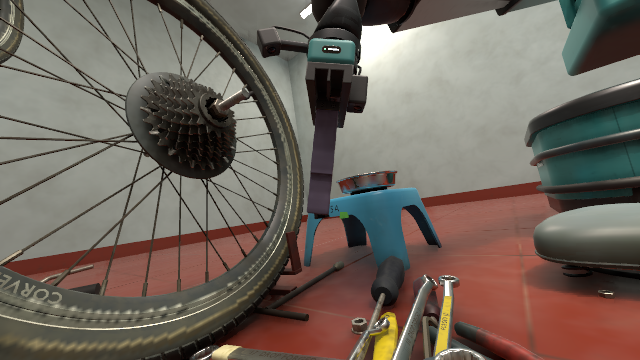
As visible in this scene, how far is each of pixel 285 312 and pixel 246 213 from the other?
8.430 feet

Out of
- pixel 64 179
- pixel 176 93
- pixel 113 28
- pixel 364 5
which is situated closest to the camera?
pixel 176 93

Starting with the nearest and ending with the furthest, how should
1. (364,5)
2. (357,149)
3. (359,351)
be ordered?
(359,351) < (364,5) < (357,149)

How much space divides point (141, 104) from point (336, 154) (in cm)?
302.1

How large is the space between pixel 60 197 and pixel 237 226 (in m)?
1.375

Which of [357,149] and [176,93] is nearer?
[176,93]

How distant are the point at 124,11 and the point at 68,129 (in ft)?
4.136

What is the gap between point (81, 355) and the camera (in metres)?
0.166

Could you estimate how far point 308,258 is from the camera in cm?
56.6

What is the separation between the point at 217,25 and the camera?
38.9 cm

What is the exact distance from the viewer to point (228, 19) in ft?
9.495

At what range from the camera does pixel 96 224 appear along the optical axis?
5.743 feet

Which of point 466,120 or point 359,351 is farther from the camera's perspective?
point 466,120

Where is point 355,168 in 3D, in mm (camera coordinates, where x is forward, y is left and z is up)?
(3032, -457, 148)

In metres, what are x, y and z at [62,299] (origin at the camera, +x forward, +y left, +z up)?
(0.174, 0.190, -0.088)

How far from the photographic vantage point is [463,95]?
2277 millimetres

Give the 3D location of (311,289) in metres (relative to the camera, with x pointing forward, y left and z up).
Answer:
(0.395, 0.014, -0.184)

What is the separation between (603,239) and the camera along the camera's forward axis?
239 mm

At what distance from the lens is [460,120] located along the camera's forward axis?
2.292 meters

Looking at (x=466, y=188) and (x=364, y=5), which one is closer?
(x=364, y=5)

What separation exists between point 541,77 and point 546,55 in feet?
0.569

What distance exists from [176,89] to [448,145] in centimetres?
255.9

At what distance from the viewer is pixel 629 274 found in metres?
0.266
